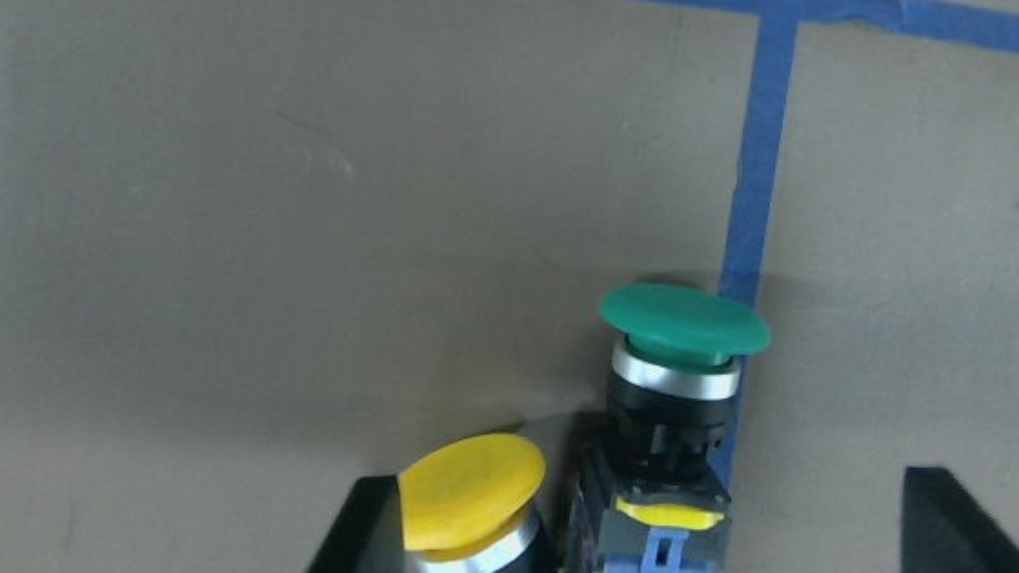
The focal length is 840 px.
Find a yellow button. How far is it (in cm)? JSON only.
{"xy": [472, 486], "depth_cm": 18.2}
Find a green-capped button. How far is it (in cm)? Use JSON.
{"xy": [681, 328], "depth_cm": 17.9}
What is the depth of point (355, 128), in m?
0.198
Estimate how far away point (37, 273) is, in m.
0.191
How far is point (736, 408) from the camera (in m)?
0.217
